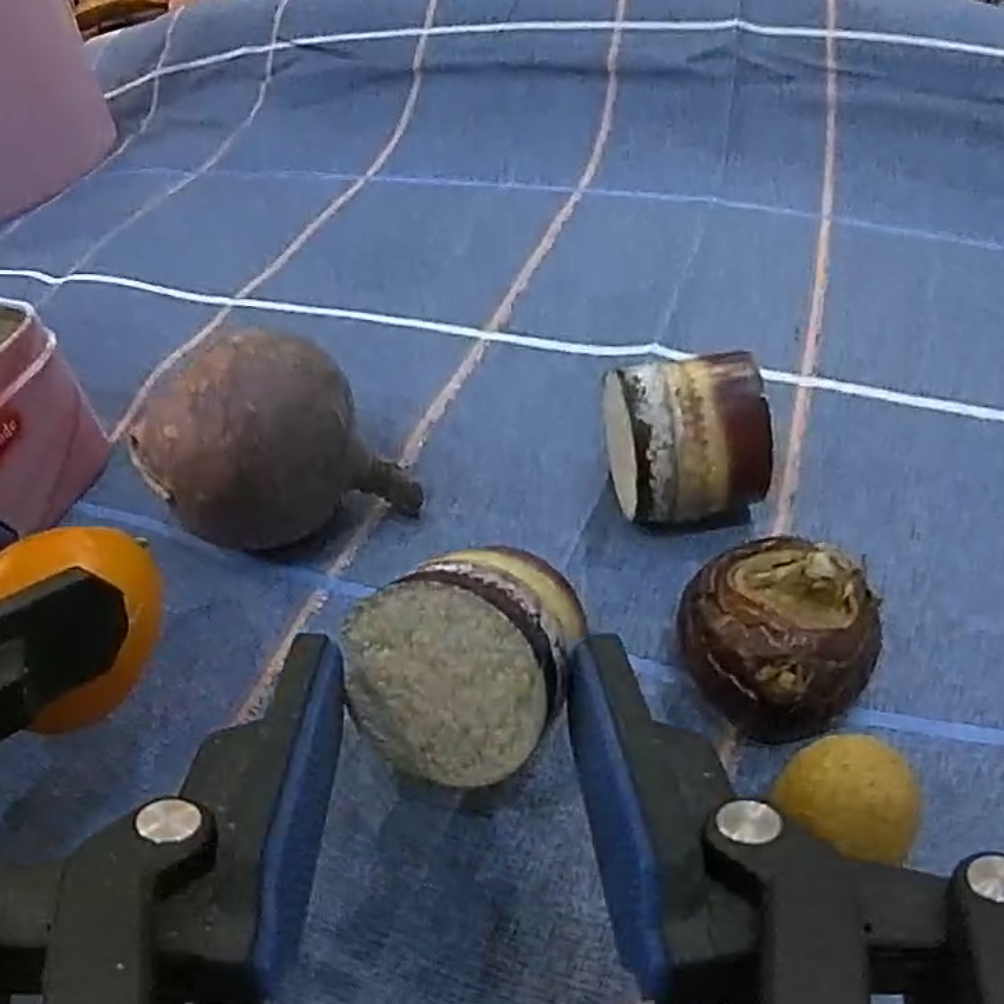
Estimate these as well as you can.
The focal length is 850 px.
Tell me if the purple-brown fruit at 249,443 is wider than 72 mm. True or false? false
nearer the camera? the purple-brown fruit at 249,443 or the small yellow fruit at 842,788 the small yellow fruit
